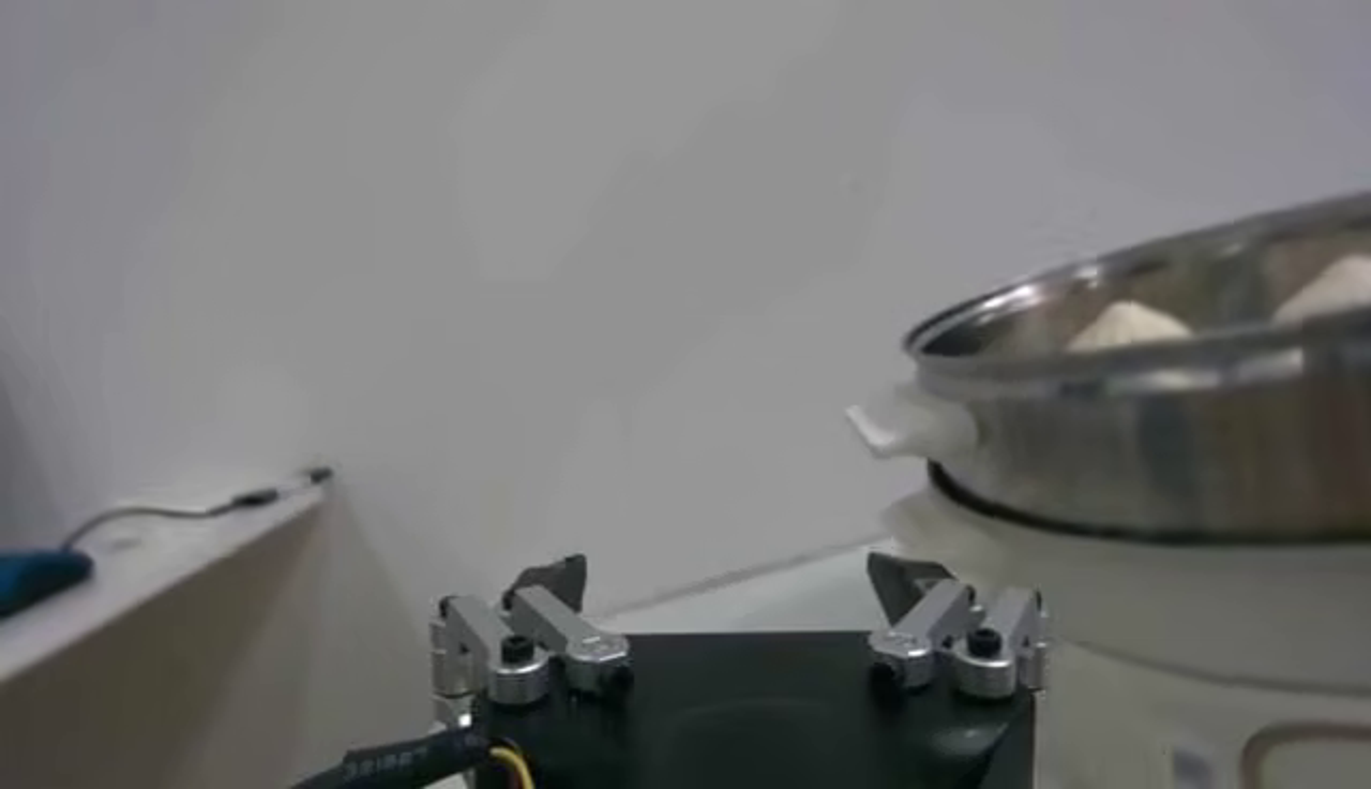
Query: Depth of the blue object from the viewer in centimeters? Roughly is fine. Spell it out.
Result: Forty-four centimetres
